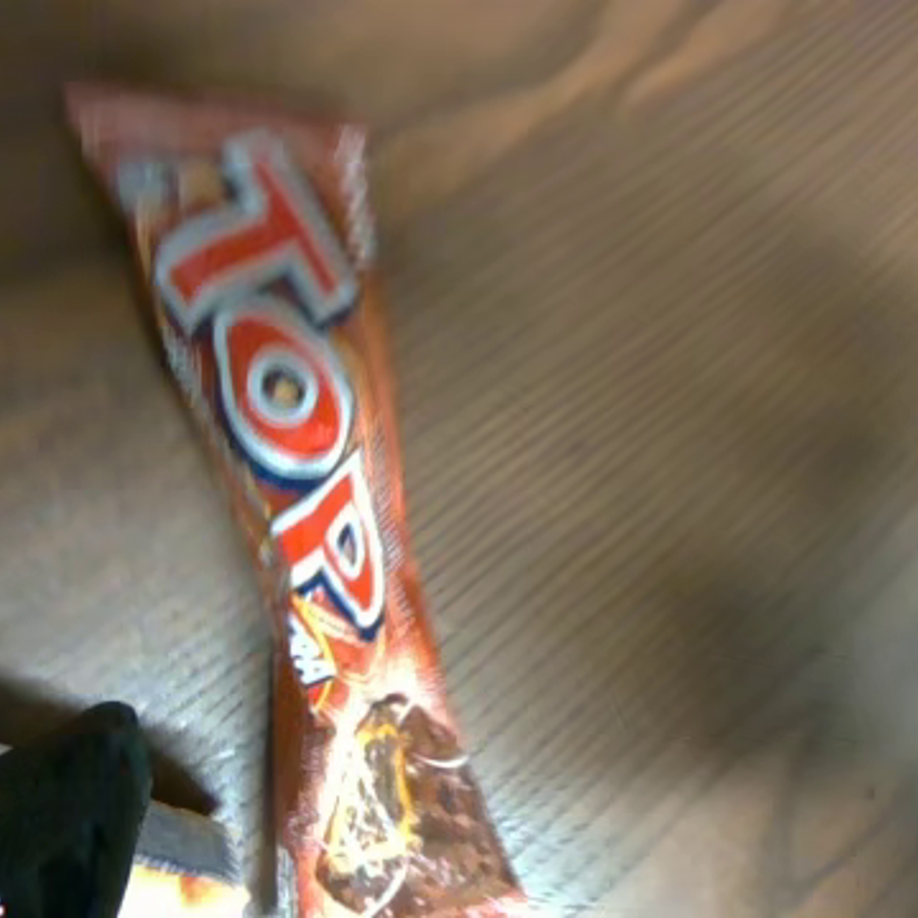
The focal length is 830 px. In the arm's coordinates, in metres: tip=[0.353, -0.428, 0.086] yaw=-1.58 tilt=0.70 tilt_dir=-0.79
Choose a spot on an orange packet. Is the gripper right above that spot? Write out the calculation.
Orange packet: pixel (230, 177)
Where the gripper would land: (352, 653)
Error right in the image ≈ -0.022 m
Error up in the image ≈ 0.082 m
Image right, in the arm's axes = (cos(yaw), sin(yaw)) = (cos(-1.58), sin(-1.58)) = (-0.009, -1.000)
Image up, in the arm's axes = (-sin(yaw), cos(yaw)) = (1.000, -0.009)
Move = error right × image right + error up × image up = -0.022 × (-0.009, -1.000) + 0.082 × (1.000, -0.009) = (0.082, 0.021) m
New position = tip + move = (0.353, -0.428) + (0.082, 0.021) = (0.435, -0.407) m
Length of the move = √(0.082² + 0.021²) = 0.085 m
Lined up (within 0.02 m)? 0.085 ≥ 0.02, so no
